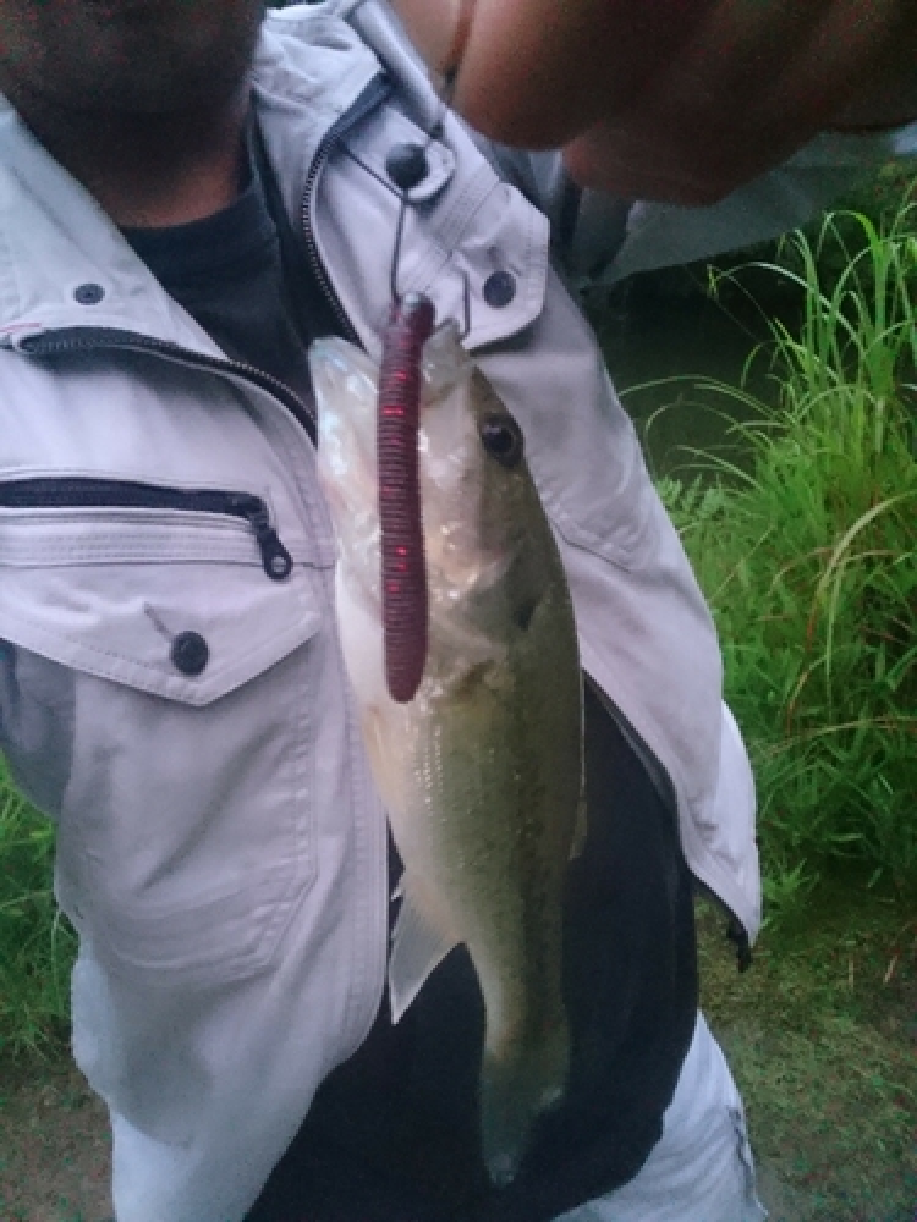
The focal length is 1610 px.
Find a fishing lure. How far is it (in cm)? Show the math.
Location: (407, 431)
Edges: (397, 700), (465, 1)
Apparent span = √((465 - 397)² + (700 - 1)²) = 702 px
Physical span ≈ 20.0 cm
Distance = focal length · physical span / apparent span = 1610 · 20.0 / 702 = 45.9 cm
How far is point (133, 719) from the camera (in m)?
0.554
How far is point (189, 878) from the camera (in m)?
0.569
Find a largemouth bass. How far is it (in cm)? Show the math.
Location: (465, 714)
Edges: (429, 340), (509, 1176)
Apparent span = √((509 - 429)² + (1176 - 340)²) = 840 px
Physical span ≈ 26.6 cm
Distance = focal length · physical span / apparent span = 1610 · 26.6 / 840 = 51.0 cm
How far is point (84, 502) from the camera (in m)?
0.544
